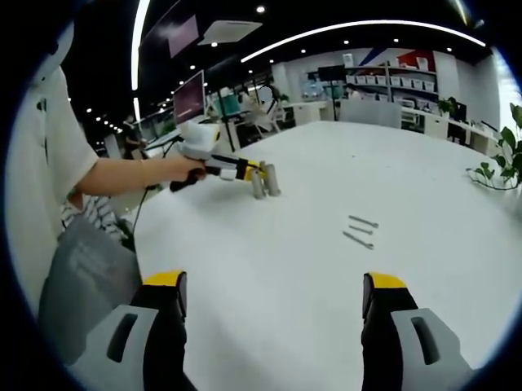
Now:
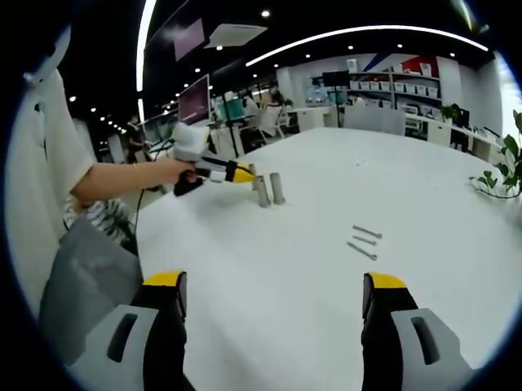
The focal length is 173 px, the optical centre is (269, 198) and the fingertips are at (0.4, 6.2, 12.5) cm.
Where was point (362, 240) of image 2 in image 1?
[358, 230]
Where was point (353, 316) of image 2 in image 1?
[353, 312]
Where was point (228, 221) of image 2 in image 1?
[226, 215]
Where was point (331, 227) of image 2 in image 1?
[327, 218]
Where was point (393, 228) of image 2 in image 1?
[389, 219]
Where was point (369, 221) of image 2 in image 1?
[365, 211]
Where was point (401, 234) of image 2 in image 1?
[398, 224]
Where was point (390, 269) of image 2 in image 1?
[388, 264]
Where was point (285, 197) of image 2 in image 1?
[280, 189]
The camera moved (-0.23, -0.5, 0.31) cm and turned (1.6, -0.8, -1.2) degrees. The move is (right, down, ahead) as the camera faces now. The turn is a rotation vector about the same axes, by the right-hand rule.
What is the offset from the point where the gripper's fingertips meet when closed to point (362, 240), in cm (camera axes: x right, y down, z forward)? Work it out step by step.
Same point in image 1: (358, 230)
Lens distortion: too large to triangulate
Depth by eye ≈ 23.0 cm
Right of the camera ≈ 14.2 cm
Down from the camera ≈ 6.4 cm
Offset = (right, down, depth) - fingertips = (14.2, 6.4, 23.0) - (0.4, 6.2, 12.5) = (13.8, 0.2, 10.5) cm
Between the fingers? no
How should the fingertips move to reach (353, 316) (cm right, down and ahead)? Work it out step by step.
Same point in image 1: (353, 312)
Lens distortion: too large to triangulate
Depth by eye ≈ 13.9 cm
Right of the camera ≈ 9.1 cm
Down from the camera ≈ 12.8 cm
Offset = (right, down, depth) - fingertips = (9.1, 12.8, 13.9) - (0.4, 6.2, 12.5) = (8.7, 6.6, 1.4) cm
Between the fingers? no
